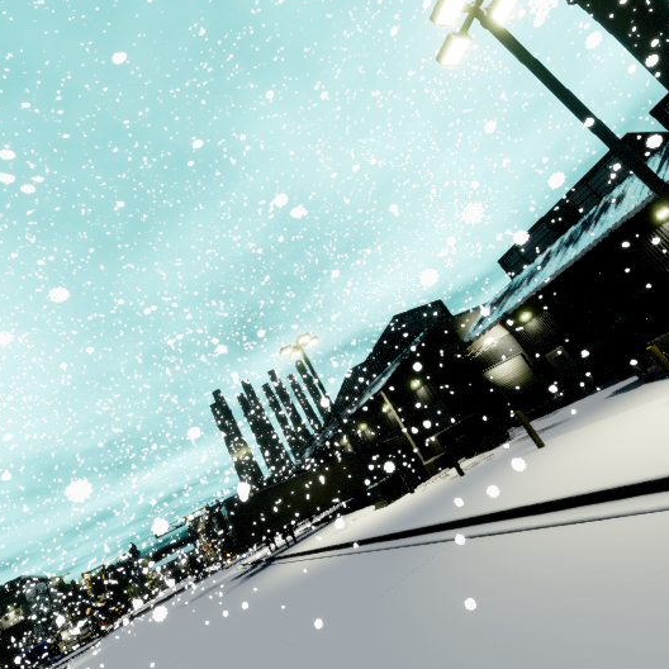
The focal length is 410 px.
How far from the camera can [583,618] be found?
3.71 m

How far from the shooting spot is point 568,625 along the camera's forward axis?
374 cm

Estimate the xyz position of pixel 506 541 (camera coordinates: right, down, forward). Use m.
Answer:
(2.84, 3.49, 6.79)

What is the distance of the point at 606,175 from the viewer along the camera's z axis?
83.6 feet

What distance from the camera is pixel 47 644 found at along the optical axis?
52254 mm

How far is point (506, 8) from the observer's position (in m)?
10.7

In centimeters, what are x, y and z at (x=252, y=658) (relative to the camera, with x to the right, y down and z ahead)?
(-166, 653, 773)

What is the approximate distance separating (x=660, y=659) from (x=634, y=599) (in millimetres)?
855

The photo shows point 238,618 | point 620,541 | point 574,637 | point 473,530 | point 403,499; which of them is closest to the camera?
point 574,637

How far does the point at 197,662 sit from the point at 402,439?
23.7 m

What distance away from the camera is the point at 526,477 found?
9313 millimetres

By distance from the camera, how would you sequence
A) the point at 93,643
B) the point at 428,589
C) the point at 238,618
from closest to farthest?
the point at 428,589 < the point at 238,618 < the point at 93,643

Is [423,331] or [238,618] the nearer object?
[238,618]

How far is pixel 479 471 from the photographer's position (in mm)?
13828

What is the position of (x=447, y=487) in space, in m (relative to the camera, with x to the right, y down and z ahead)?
(3.95, 5.44, 14.30)

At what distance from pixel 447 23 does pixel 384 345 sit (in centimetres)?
2446

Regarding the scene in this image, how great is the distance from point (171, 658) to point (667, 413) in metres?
15.1

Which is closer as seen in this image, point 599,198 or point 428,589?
point 428,589

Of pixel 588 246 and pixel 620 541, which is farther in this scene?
pixel 588 246

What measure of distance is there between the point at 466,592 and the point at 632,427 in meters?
5.48

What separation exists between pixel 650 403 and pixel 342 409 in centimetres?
3231

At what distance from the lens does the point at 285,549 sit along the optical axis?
26.1 meters

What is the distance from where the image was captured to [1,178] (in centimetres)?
467
